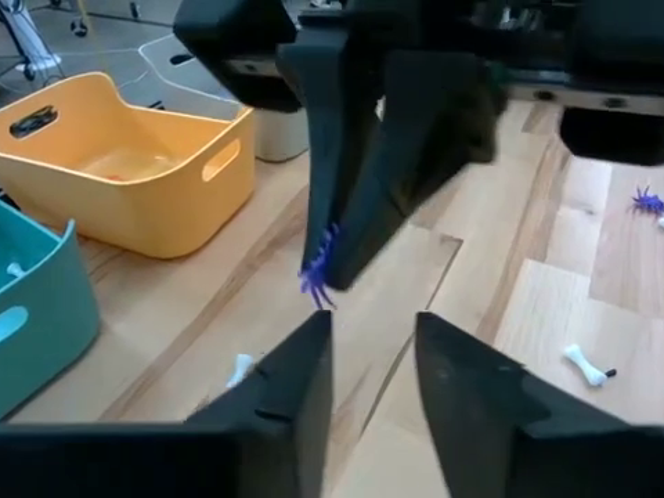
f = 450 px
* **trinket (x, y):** [320, 271]
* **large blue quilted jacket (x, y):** Large blue quilted jacket not found.
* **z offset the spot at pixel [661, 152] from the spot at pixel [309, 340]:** 6.0 centimeters.
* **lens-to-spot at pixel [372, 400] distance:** 24.1 centimeters.
